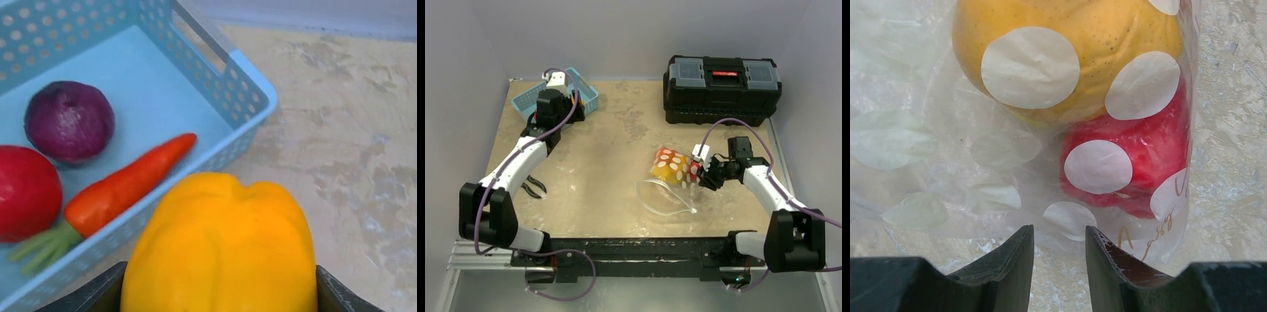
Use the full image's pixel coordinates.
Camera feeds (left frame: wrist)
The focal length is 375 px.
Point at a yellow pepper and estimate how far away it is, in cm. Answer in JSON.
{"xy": [219, 277], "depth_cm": 11.0}
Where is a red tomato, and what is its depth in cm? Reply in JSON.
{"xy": [0, 191], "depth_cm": 26.4}
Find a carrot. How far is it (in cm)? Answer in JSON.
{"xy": [128, 184], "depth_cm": 31.3}
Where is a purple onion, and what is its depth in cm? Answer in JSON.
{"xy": [69, 121], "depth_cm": 30.6}
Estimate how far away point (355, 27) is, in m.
0.46
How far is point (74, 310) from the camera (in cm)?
9.3
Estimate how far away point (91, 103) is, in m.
0.32
